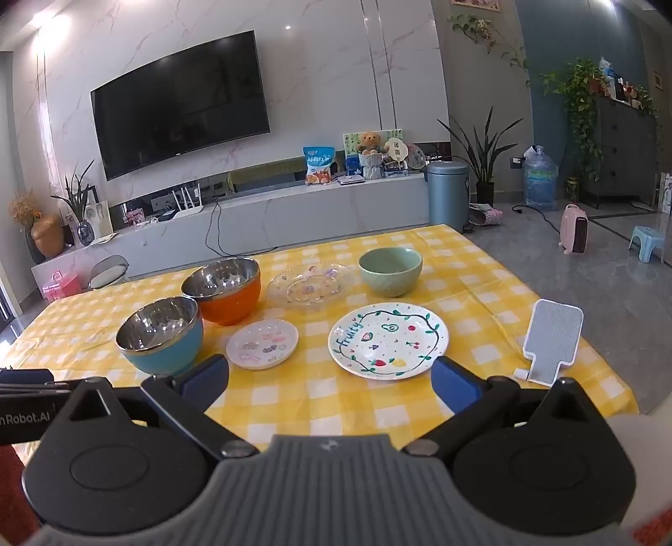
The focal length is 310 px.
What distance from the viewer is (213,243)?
184.1cm

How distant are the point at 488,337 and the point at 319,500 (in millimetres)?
379

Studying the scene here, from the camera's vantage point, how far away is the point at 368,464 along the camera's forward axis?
0.052 m

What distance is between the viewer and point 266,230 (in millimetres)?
1838

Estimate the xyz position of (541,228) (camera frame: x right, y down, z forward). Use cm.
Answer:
(131.8, -34.2, 163.2)

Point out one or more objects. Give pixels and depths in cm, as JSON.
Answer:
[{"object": "fruit plate", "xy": [389, 339], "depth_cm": 38.6}]

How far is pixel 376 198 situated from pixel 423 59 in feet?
3.423

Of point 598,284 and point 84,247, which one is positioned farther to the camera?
point 84,247

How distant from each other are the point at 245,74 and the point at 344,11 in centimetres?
76.9

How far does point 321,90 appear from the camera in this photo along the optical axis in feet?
5.583

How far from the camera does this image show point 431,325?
391 millimetres

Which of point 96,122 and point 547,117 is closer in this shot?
point 96,122

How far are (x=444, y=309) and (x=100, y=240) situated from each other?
225.1 centimetres

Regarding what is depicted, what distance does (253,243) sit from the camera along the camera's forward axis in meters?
1.865

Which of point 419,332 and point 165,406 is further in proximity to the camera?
point 419,332

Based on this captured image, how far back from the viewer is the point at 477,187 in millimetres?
1835

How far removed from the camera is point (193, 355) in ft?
1.226

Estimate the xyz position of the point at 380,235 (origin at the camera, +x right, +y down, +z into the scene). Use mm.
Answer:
(117, -109, 715)
